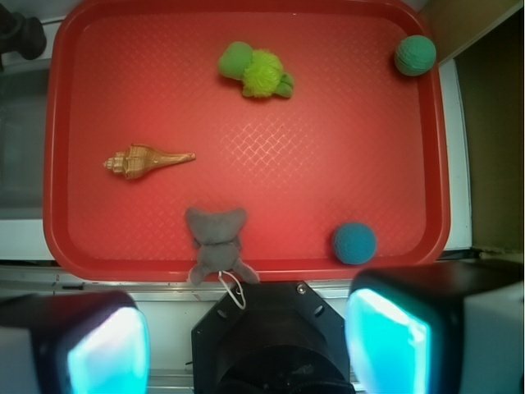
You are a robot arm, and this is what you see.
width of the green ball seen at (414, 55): 0.038 m
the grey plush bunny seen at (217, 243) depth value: 0.244 m
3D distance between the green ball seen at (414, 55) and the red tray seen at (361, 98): 0.059 m
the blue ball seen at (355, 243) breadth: 0.039 m
